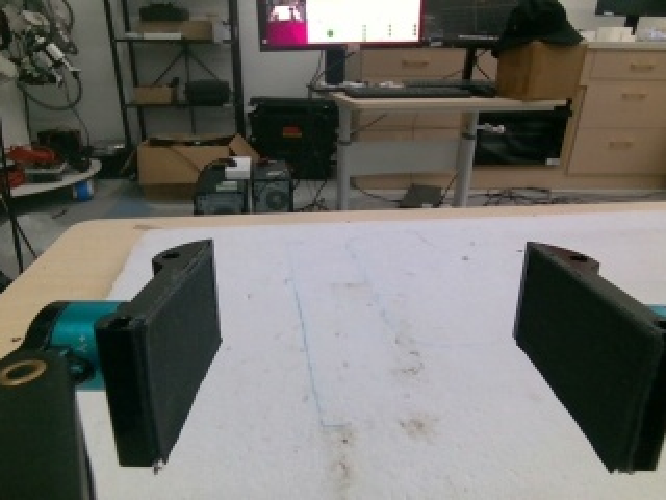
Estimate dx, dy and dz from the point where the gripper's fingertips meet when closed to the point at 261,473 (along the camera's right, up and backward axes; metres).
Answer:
(-0.037, -0.086, -0.073)

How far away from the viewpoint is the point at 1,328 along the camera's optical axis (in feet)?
1.01

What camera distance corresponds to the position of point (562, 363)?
0.09 metres

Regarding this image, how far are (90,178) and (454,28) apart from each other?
209.5 cm

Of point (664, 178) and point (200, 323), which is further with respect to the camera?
point (664, 178)

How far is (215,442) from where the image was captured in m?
0.20

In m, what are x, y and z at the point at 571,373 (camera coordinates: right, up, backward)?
(0.045, -0.024, -0.087)

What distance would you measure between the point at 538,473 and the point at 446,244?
9.39 inches

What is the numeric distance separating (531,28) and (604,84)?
4.728ft

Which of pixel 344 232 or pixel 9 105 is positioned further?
pixel 9 105

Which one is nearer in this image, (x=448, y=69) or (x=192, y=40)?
(x=448, y=69)

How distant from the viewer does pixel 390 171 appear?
2.01m

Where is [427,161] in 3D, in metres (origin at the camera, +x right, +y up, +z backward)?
(0.426, 0.399, -2.048)

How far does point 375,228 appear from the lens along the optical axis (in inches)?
17.23

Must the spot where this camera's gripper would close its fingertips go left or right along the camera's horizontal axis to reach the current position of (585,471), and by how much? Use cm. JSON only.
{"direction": "right", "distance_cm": 9.8}

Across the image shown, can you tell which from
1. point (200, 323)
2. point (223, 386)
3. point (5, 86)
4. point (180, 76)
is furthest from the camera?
point (180, 76)

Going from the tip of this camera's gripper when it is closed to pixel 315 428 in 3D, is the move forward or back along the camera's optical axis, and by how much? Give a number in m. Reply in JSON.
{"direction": "forward", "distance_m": 0.096}

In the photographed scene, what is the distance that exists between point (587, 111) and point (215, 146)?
2.16 metres

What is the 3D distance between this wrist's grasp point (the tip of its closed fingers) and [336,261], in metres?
0.26

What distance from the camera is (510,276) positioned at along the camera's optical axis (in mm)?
352

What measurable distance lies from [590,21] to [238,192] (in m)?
2.60

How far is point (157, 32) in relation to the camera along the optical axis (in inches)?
108.28

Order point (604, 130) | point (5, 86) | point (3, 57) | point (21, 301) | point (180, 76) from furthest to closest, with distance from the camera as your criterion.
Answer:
1. point (180, 76)
2. point (604, 130)
3. point (5, 86)
4. point (3, 57)
5. point (21, 301)

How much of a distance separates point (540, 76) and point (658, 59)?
1.61 meters

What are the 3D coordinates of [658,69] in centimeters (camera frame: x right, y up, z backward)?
(183.7, 101.7, -256.4)

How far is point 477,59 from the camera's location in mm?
2180

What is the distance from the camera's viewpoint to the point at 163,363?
0.243 feet
